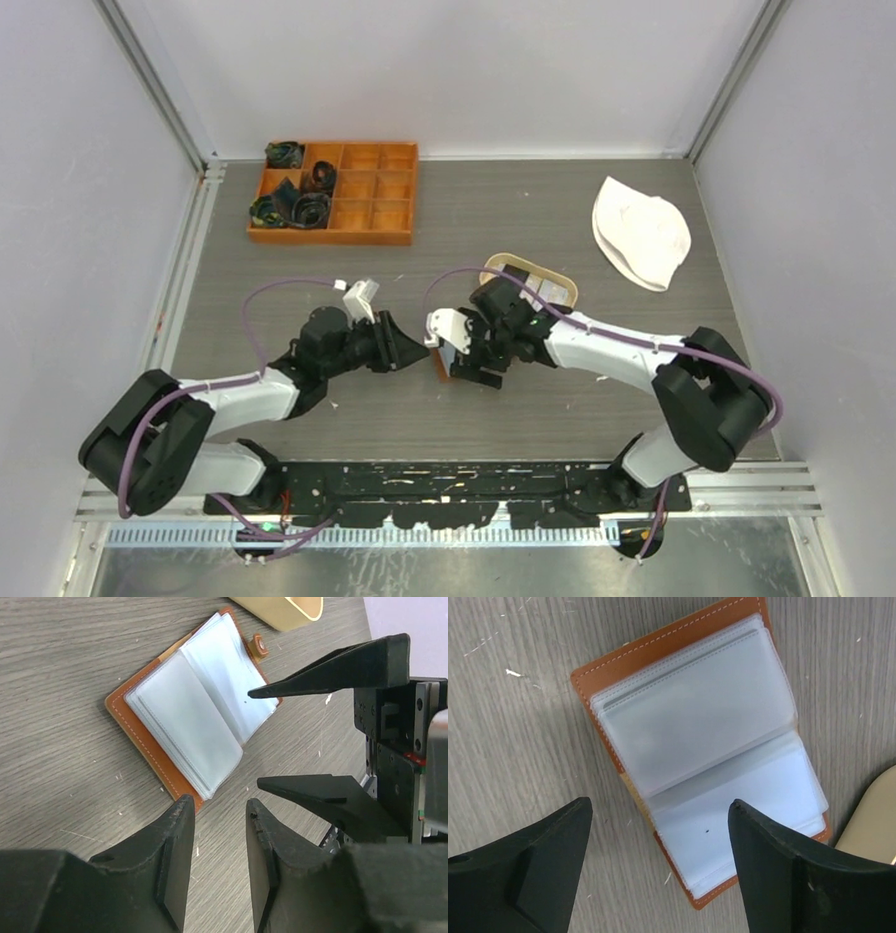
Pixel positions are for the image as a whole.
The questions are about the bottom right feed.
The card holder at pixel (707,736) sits 16.2 centimetres from the camera.
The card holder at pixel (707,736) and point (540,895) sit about 10.8 centimetres from each other.
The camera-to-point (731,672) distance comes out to 15.3 centimetres.
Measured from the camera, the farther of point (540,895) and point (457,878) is point (540,895).
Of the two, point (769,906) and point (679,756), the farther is point (679,756).
